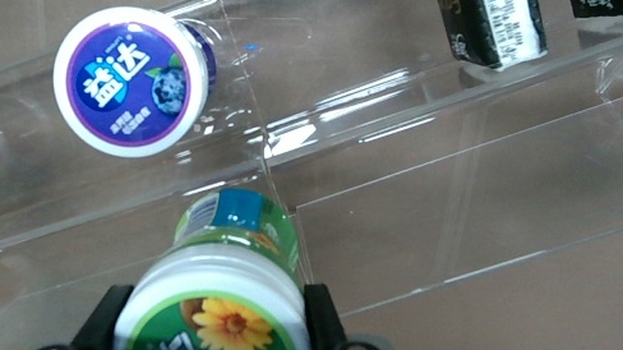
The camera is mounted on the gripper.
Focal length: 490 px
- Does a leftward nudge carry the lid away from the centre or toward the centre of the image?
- away from the centre
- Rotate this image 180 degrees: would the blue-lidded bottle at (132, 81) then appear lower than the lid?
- yes
